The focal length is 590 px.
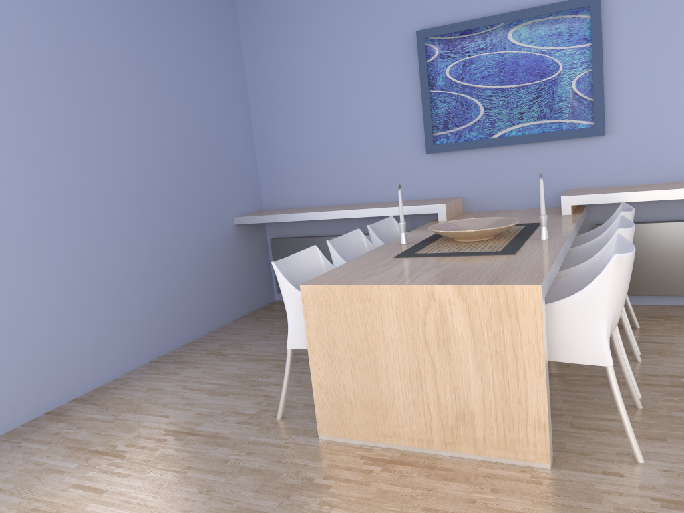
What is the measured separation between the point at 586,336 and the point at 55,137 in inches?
119

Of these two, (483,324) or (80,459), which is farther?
(80,459)

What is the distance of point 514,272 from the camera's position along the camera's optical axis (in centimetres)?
236

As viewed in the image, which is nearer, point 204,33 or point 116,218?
point 116,218

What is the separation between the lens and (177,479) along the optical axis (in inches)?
97.3

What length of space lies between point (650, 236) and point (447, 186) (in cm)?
145

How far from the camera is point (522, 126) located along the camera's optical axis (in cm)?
420

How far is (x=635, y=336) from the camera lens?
11.6 feet

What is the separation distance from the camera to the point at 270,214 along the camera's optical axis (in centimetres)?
483

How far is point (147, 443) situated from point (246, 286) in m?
2.35

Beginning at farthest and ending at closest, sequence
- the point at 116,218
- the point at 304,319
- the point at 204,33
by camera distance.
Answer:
the point at 204,33 > the point at 116,218 > the point at 304,319

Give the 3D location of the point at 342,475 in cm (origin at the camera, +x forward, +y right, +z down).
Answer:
(236, 0, 87)

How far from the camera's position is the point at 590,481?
213 cm

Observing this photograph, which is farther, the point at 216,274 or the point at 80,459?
the point at 216,274

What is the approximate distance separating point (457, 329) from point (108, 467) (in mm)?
1660

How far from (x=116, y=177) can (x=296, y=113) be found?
174 cm

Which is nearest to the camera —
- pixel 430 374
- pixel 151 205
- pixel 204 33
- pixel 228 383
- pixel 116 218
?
pixel 430 374

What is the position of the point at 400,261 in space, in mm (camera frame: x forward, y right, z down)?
(2855, 282, 24)

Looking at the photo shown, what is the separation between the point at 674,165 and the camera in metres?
3.90

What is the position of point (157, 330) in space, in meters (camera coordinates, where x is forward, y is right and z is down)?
(4.15, -1.29, 0.52)

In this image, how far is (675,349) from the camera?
3.28 metres

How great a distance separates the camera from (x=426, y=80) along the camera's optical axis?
4.42m

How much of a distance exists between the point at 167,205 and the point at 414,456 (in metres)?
2.68
